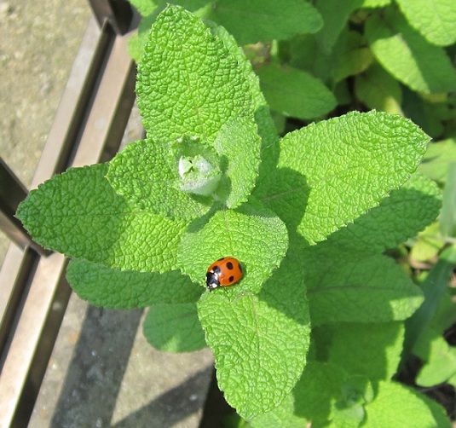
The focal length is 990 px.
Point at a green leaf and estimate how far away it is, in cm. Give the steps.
Location: (99, 223)
Endpoints: (27, 198), (176, 252)
Size in pixels = sqrt((176 - 27)**2 + (252 - 198)**2) = 158 px
True size ~ 3.1 cm
Depth = focal length * true size / size in pixels = 990 * 3.1 / 158 = 19.4 cm
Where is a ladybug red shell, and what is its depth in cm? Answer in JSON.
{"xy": [223, 273], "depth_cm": 17.9}
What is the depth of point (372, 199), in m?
0.185
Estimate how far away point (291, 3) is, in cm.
25.8
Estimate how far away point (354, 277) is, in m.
0.254
